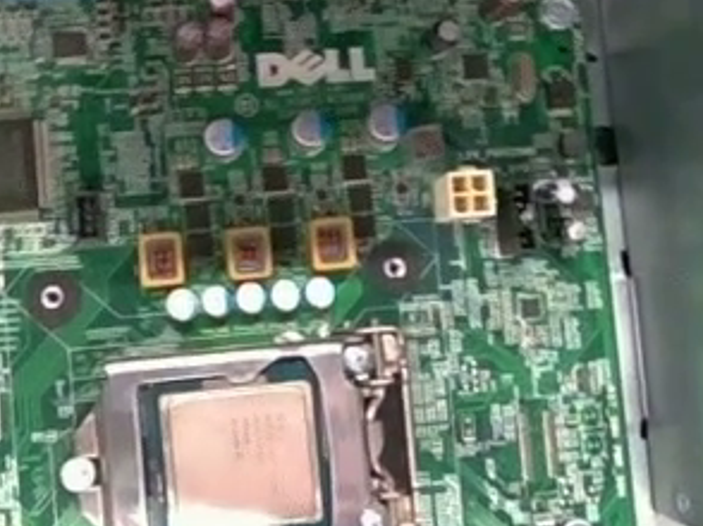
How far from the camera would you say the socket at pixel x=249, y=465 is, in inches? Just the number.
7.8
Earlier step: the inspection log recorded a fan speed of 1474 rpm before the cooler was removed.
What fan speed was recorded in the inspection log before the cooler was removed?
1474 rpm.
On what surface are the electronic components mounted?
The components are mounted on a green printed circuit board.
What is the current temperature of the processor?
The temperature of the processor cannot be determined from the photo.
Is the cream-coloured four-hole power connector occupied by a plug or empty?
The cream-coloured connector is empty, with no plug inserted.
